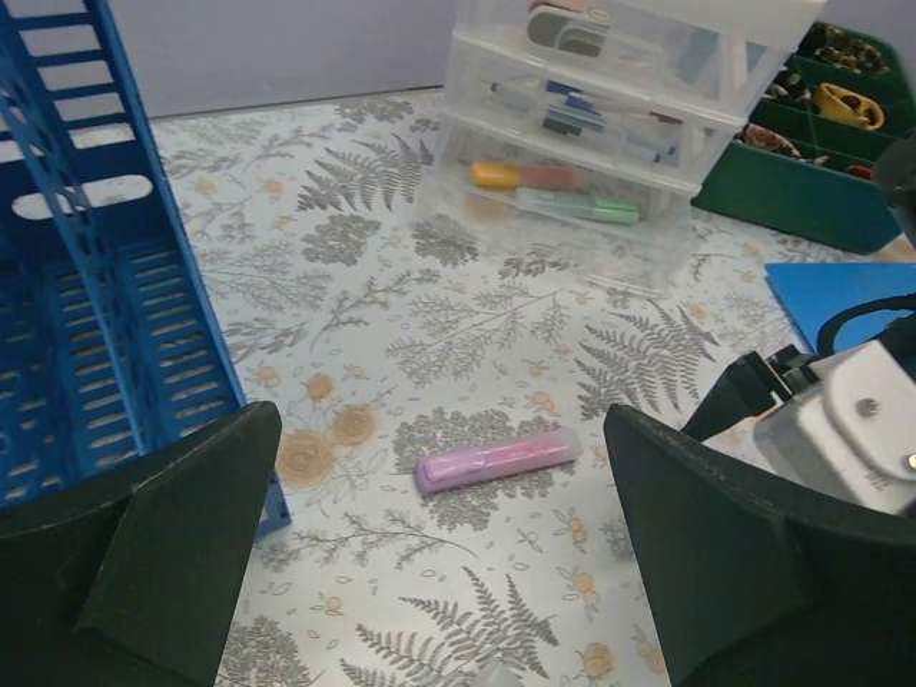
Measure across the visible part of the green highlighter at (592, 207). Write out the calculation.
Actual span ≈ 11.7 cm
Edge pixels: (516, 198), (640, 213)
Span in pixels = √((640 - 516)² + (213 - 198)²) = 125 px
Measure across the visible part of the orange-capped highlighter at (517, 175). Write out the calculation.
Actual span ≈ 9.8 cm
Edge pixels: (471, 175), (577, 177)
Span in pixels = √((577 - 471)² + (177 - 175)²) = 106 px
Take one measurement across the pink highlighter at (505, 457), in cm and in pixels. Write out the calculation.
Actual span ≈ 11.9 cm
Edge pixels: (415, 477), (579, 441)
Span in pixels = √((579 - 415)² + (477 - 441)²) = 168 px
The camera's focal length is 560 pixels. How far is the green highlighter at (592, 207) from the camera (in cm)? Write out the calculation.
Distance from the camera = focal length · actual span / span in pixels = 560 · 11.7 / 125 = 52.4 cm
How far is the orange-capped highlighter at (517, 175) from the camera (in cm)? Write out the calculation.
Distance from the camera = focal length · actual span / span in pixels = 560 · 9.8 / 106 = 51.8 cm
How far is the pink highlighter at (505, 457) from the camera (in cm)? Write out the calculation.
Distance from the camera = focal length · actual span / span in pixels = 560 · 11.9 / 168 = 39.7 cm
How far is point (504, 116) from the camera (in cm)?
48.1
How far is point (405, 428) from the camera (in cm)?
39.6
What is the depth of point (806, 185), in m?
0.517
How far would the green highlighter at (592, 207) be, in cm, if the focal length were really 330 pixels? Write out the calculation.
Distance from the camera = focal length · actual span / span in pixels = 330 · 11.7 / 125 = 30.9 cm
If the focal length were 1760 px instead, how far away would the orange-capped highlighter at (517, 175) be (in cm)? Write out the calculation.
Distance from the camera = focal length · actual span / span in pixels = 1760 · 9.8 / 106 = 162.7 cm
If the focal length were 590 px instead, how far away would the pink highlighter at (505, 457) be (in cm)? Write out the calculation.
Distance from the camera = focal length · actual span / span in pixels = 590 · 11.9 / 168 = 41.8 cm
